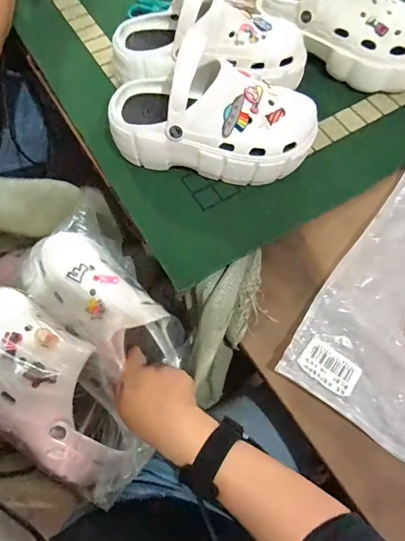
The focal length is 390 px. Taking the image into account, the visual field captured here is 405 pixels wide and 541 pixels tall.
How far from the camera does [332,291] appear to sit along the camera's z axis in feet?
1.524

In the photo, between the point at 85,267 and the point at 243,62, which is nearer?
the point at 85,267

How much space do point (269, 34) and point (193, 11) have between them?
109mm

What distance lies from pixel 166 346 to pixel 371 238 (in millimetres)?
288

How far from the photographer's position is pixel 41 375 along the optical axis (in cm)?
39.3

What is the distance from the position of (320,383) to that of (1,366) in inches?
12.88

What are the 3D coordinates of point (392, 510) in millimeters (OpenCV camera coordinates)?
(186, 236, 386)

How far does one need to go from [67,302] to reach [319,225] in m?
0.325

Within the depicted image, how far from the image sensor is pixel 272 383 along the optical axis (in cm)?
44.1

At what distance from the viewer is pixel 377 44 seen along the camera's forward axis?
546mm

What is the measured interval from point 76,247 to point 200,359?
0.192 metres

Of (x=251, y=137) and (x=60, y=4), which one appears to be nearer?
(x=251, y=137)

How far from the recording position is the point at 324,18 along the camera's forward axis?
1.799ft

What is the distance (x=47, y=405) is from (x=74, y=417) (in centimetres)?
3.0

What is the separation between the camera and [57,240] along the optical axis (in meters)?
0.447

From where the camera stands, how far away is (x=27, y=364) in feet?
1.294

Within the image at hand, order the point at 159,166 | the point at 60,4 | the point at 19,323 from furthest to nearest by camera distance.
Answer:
the point at 60,4 > the point at 159,166 > the point at 19,323

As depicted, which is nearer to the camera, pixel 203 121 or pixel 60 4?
pixel 203 121

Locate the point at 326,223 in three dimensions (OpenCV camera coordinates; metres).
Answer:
(0.158, -0.059, 0.513)

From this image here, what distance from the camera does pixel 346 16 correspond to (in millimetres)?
544

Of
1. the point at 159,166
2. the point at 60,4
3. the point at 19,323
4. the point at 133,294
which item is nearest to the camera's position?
the point at 19,323

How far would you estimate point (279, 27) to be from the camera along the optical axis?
52.3 centimetres

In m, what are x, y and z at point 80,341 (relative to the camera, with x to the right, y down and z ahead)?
(-0.135, 0.078, 0.428)
